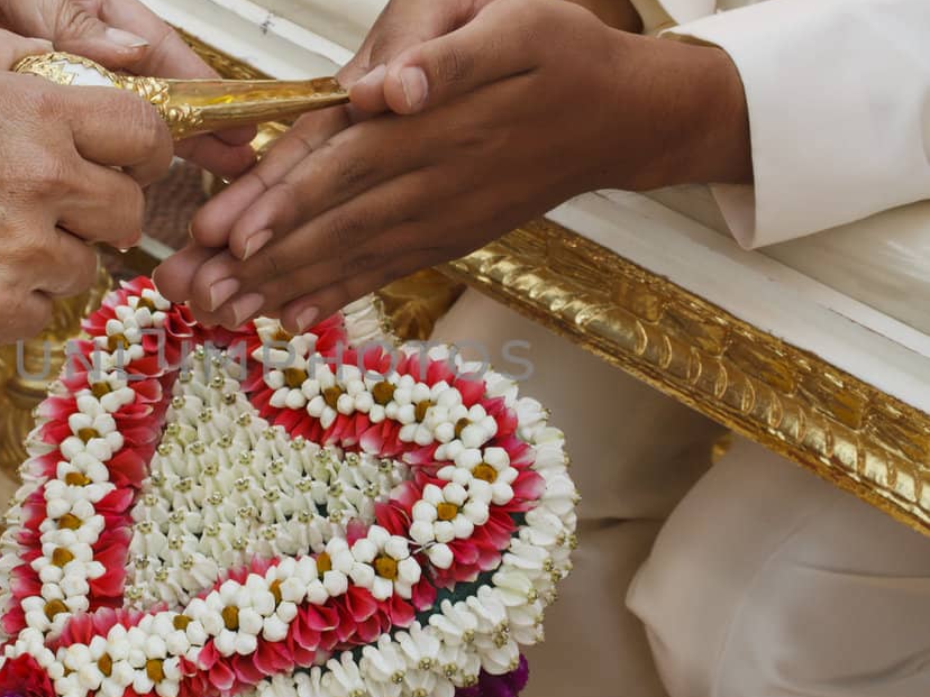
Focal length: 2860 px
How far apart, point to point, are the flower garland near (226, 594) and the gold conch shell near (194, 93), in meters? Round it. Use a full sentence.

As the crow flies, the flower garland near (226, 594) to the gold conch shell near (194, 93) is 0.2 m.

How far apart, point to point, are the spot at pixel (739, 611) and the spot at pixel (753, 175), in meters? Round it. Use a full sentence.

As the crow flies, the spot at pixel (739, 611) to the spot at pixel (753, 175) is 0.2 m.

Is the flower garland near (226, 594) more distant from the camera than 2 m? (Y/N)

N

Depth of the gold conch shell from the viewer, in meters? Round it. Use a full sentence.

The depth at the gold conch shell is 1.1 m.

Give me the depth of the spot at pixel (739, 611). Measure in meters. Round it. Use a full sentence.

From the lens, the spot at pixel (739, 611) is about 1.3 m away.

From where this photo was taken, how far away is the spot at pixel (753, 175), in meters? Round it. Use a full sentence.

The camera is separated from the spot at pixel (753, 175) by 1.2 m.

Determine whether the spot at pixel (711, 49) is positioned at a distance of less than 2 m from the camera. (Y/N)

Y

